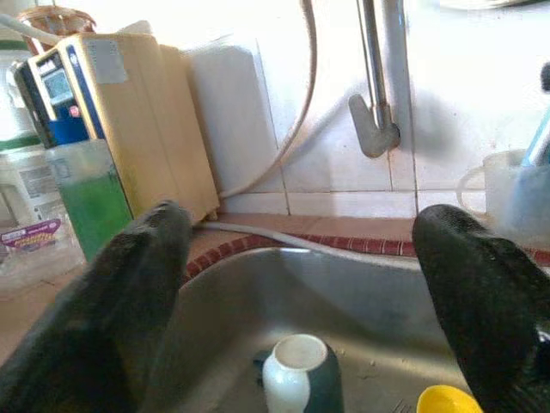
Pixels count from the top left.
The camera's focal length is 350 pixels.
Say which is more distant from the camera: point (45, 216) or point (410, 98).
point (45, 216)
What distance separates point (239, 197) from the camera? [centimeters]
58.6 centimeters
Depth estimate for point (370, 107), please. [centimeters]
38.2 centimeters
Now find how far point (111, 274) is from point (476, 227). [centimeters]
7.8 centimeters
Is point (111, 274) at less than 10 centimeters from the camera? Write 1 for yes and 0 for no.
1
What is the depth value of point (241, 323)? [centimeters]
46.2 centimeters
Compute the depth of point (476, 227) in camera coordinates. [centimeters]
7.9 centimeters
